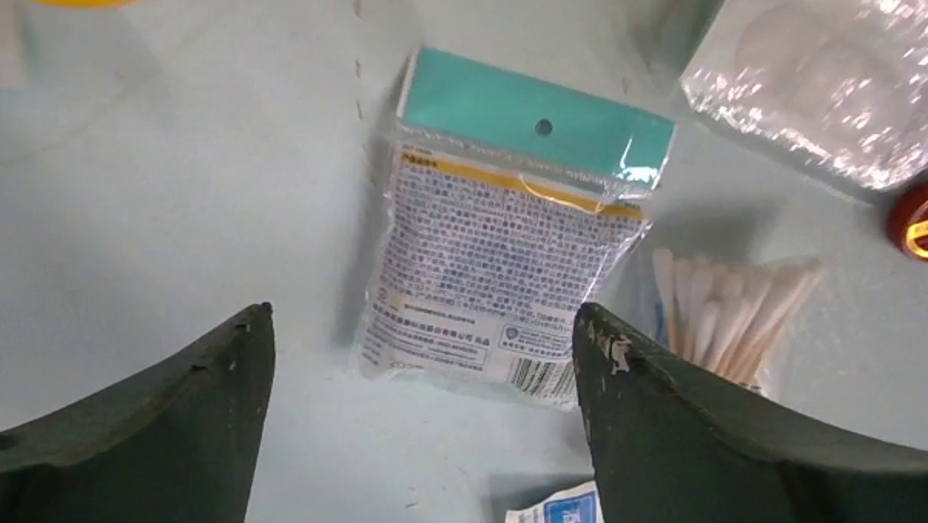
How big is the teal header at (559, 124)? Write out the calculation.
Physical size ~ 7.7 cm
Edges: (407, 83), (666, 153)
Apparent size = sqrt((666 - 407)**2 + (153 - 83)**2) = 268 px
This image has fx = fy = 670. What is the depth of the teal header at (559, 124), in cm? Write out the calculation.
Depth = focal length * physical size / apparent size = 670 * 7.7 / 268 = 19.2 cm
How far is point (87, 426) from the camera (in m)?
0.081
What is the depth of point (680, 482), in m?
0.086
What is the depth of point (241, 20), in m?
0.167
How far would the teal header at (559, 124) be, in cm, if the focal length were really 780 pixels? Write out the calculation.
Depth = focal length * physical size / apparent size = 780 * 7.7 / 268 = 22.4 cm
